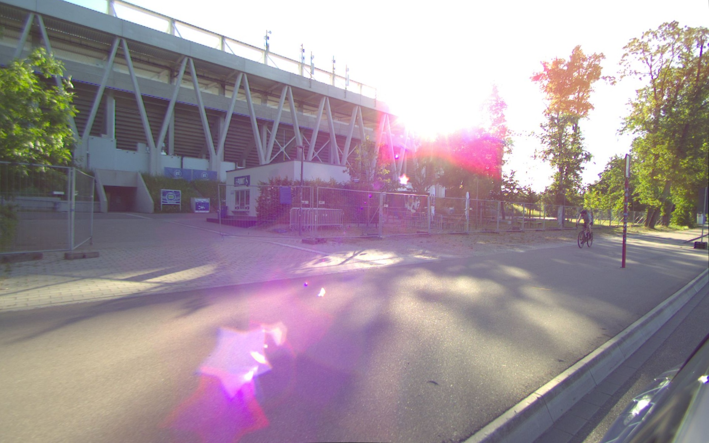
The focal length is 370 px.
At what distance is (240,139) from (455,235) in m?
60.2

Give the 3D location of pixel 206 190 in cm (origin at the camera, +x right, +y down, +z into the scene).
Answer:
(-1799, -323, 4622)

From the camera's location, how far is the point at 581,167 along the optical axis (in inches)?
1704

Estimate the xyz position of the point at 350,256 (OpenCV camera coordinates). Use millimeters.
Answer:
(9, 1035, 9967)

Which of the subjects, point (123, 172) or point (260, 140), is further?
point (260, 140)

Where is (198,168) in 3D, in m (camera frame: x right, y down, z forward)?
(-21.91, -6.85, 53.10)

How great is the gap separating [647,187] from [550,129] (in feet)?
67.4

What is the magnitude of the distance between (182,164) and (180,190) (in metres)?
9.07

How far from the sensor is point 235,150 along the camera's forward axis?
238ft

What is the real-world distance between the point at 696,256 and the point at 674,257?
152cm

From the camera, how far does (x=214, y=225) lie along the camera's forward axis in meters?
20.4

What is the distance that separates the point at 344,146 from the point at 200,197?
3537cm

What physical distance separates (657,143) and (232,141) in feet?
211

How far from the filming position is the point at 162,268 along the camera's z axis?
7.45 meters

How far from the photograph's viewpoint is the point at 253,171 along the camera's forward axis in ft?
84.0

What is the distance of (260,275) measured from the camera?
280 inches

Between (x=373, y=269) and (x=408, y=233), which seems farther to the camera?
(x=408, y=233)

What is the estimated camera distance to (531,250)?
13.3m

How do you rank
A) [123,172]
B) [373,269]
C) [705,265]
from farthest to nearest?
1. [123,172]
2. [705,265]
3. [373,269]

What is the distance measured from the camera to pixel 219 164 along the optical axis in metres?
53.7

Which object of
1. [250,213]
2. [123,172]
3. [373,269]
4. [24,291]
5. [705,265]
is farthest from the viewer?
[123,172]

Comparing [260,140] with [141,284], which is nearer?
[141,284]

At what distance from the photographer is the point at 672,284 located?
7517 millimetres
